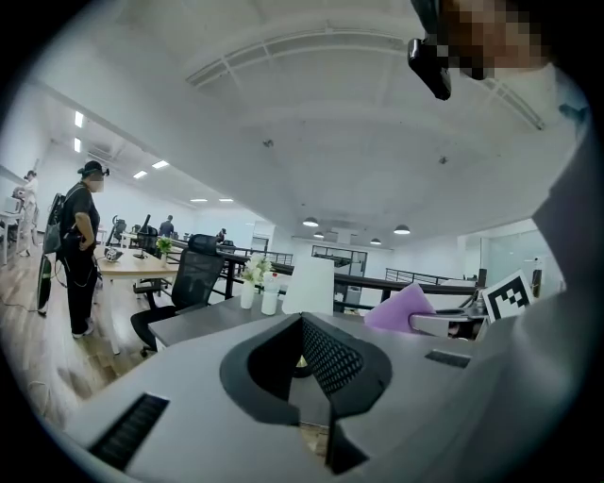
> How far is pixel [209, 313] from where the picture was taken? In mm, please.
597 millimeters
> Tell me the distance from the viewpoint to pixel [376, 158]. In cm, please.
274.3 centimeters
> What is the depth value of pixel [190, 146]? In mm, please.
1684 millimeters
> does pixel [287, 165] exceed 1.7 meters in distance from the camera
yes
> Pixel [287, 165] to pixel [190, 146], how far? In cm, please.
236.4 centimeters
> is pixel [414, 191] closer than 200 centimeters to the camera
no
